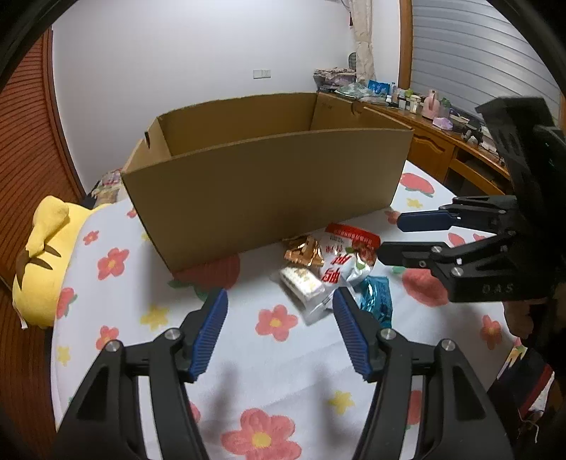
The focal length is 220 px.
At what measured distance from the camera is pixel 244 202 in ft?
0.610

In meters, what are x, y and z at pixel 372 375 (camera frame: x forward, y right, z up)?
(0.061, 0.033, -0.050)

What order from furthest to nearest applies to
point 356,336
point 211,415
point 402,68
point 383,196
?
point 402,68 → point 383,196 → point 211,415 → point 356,336

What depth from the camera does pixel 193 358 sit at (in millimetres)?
66

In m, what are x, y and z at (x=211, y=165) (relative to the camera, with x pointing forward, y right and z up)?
(0.149, -0.051, 0.051)

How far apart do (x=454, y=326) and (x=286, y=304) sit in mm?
181

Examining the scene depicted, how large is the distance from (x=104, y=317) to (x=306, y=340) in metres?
0.212

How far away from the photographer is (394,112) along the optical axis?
1203 millimetres

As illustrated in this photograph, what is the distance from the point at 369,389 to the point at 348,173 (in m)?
0.202

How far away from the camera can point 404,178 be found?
0.357m

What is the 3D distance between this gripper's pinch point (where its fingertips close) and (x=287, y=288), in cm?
7.3

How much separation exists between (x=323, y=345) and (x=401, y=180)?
0.331 meters

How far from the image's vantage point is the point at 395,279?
0.203 m

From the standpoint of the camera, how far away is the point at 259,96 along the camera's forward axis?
12.84 inches

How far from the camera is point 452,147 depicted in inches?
34.71

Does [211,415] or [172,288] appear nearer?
[211,415]

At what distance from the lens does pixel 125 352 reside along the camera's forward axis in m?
0.060

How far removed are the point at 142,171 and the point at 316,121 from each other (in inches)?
13.81

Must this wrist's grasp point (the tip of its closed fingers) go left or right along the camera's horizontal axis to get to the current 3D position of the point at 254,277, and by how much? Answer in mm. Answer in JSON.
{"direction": "left", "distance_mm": 26}

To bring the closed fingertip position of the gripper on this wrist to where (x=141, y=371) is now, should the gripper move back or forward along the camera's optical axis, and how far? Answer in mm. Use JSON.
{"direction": "back", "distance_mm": 71}

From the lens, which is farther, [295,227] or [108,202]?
[108,202]

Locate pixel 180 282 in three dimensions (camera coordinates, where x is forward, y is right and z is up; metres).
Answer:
(0.204, -0.103, -0.049)

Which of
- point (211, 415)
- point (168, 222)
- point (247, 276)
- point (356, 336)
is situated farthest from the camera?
point (247, 276)

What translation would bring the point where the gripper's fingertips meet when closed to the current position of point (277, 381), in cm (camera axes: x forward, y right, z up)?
(0.8, -0.2, -7.7)

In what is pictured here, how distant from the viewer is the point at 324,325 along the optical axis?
0.173m

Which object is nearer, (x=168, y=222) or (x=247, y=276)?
(x=168, y=222)

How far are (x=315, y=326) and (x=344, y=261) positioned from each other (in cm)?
6.6
